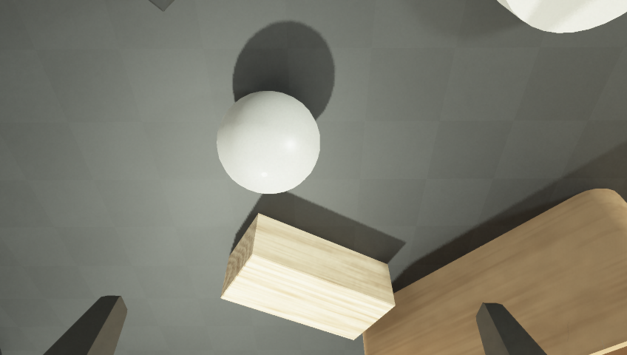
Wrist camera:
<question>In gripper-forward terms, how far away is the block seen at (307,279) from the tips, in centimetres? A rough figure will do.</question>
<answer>~6cm</answer>
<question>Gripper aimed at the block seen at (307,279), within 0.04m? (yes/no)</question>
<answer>no</answer>
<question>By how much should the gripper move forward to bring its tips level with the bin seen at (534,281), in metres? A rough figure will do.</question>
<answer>~0.05m</answer>
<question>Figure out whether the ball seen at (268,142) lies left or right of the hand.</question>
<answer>left</answer>
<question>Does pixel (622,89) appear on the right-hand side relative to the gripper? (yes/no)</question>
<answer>yes</answer>
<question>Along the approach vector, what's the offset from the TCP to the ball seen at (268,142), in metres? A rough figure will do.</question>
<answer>~0.05m</answer>
